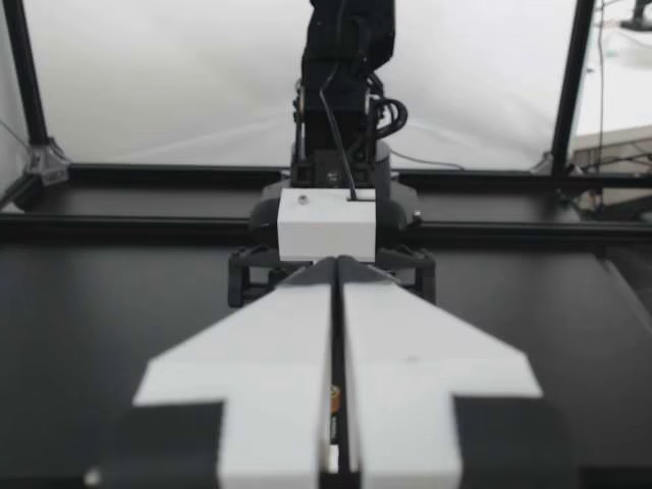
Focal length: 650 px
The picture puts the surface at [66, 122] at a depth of 36 inches.
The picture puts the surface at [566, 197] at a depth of 34 inches.
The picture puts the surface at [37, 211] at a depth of 33 inches.
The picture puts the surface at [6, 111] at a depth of 34 inches.
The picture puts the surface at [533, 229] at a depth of 30 inches.
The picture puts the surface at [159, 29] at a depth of 34 inches.
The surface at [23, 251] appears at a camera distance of 29 inches.
